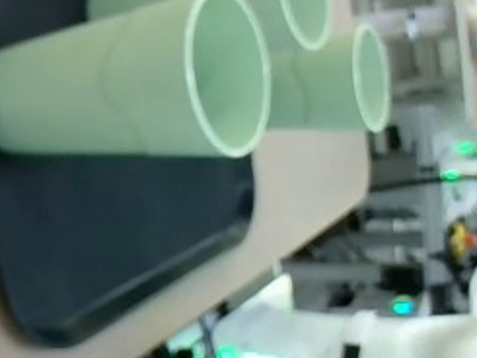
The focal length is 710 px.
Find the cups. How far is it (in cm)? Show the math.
Position in the image: (123, 80)
Endpoints: (122, 14), (122, 154)
Size in the image = 154 − 14 = 140 px
Physical size ≈ 7.3 cm
Depth = focal length × physical size ÷ size in the image = 710 × 7.3 ÷ 140 = 37.0 cm
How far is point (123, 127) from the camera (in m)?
0.356
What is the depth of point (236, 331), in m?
0.964
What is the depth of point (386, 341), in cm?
86.3
